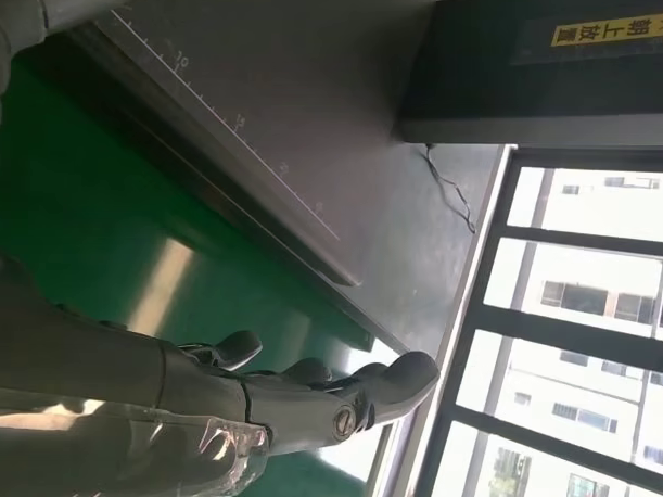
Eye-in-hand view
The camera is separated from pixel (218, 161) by 26.9 cm.
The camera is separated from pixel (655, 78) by 32.3 cm.
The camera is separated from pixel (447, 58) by 41.8 cm.
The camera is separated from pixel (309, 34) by 31.0 cm.
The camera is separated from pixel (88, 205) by 26.2 cm.
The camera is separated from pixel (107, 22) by 20.0 cm.
